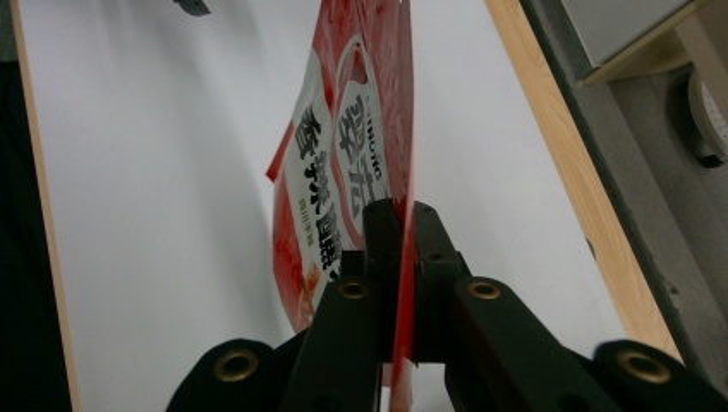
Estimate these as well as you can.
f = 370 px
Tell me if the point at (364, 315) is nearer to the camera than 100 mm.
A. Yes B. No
A. Yes
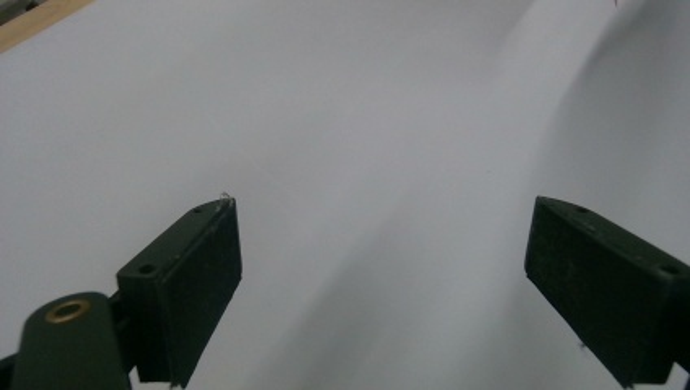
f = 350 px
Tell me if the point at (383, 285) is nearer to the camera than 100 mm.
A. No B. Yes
A. No
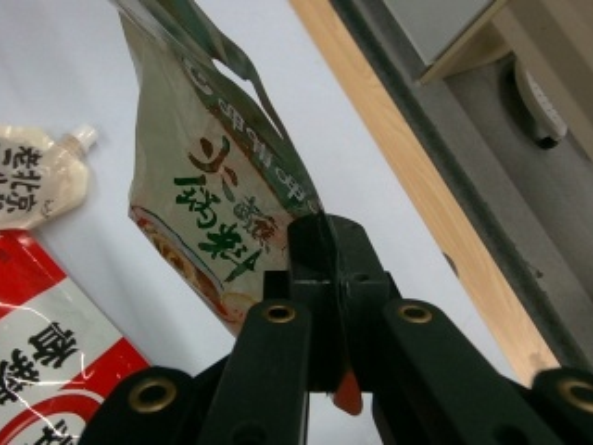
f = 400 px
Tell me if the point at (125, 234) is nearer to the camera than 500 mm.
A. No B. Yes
B. Yes
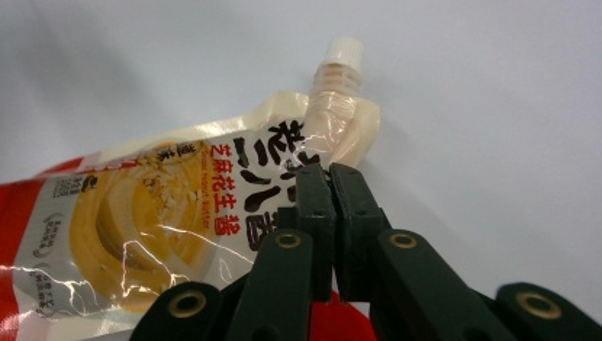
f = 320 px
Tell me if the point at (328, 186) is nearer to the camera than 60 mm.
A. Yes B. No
B. No
